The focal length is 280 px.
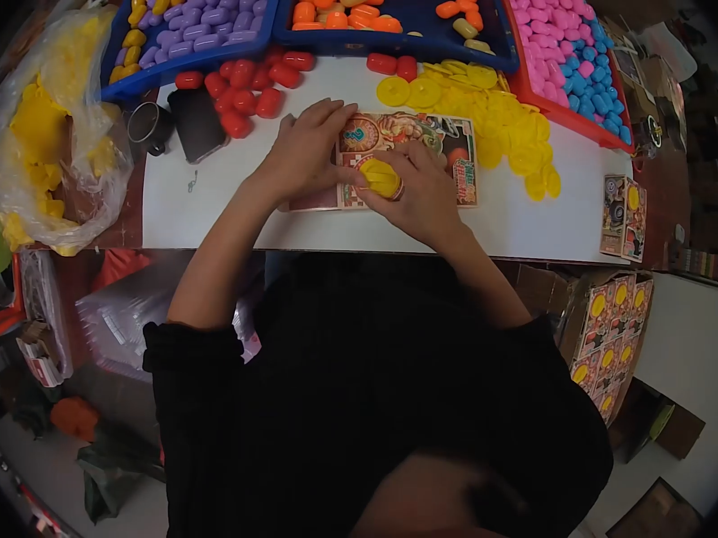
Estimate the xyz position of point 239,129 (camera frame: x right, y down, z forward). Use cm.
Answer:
(-16.9, -19.6, 32.8)

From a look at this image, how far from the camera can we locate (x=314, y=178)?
0.842 feet

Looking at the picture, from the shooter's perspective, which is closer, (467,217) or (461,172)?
(461,172)

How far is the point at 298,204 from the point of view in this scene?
1.064 ft

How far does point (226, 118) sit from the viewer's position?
316 millimetres

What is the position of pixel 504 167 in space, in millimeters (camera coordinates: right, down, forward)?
(240, -168, 389)

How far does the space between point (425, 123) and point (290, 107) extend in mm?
199

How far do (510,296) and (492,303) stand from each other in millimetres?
36

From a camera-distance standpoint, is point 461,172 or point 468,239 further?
point 461,172

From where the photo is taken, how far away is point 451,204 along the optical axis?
28.2 cm

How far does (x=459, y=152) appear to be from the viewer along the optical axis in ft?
1.071

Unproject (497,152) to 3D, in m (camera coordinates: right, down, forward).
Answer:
(0.225, -0.190, 0.381)

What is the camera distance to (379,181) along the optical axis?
0.312 meters

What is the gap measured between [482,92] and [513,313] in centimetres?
34.1

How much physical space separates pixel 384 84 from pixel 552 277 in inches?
21.18

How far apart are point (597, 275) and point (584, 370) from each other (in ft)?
0.786

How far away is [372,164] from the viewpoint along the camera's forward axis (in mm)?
308

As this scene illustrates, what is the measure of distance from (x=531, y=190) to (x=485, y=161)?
0.105 metres

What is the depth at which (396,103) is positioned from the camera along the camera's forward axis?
358 millimetres

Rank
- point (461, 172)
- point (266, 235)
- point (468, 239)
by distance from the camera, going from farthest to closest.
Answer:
point (266, 235), point (461, 172), point (468, 239)

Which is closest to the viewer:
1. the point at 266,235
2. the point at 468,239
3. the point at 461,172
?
the point at 468,239

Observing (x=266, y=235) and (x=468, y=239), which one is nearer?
(x=468, y=239)

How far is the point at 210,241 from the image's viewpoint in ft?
0.802
